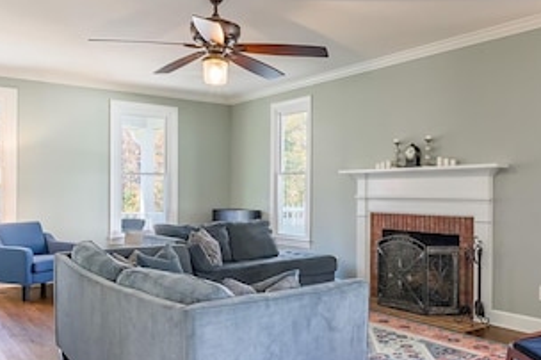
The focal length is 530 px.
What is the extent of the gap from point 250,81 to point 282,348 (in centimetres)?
534

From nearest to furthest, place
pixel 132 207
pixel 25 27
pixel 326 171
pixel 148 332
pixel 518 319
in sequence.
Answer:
pixel 148 332, pixel 518 319, pixel 25 27, pixel 326 171, pixel 132 207

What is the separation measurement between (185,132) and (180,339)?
6329 millimetres

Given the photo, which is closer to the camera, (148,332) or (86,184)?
(148,332)

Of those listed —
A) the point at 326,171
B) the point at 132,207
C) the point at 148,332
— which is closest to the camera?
the point at 148,332

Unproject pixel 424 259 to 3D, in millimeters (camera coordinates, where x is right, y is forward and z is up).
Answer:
(1527, 5029, -785)

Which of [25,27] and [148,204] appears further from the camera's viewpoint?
[148,204]

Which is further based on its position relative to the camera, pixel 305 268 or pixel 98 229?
pixel 98 229

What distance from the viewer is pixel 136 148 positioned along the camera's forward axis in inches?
318

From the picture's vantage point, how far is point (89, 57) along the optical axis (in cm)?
642

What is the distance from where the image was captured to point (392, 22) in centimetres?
467

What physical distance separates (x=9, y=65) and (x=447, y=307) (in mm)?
5711

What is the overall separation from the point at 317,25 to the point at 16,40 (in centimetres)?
302

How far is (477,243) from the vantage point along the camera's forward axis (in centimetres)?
468

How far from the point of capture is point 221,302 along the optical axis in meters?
2.31

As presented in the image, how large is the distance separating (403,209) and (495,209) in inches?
43.1

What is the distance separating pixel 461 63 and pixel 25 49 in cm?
449

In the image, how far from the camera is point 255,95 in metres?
8.09

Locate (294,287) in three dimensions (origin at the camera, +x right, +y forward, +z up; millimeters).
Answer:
(130, 2649, -544)

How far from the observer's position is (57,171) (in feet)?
24.5

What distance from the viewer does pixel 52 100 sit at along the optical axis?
293 inches

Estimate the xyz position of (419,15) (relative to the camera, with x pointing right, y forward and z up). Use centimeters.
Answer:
(127, 446, 139)

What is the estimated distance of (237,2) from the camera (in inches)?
172
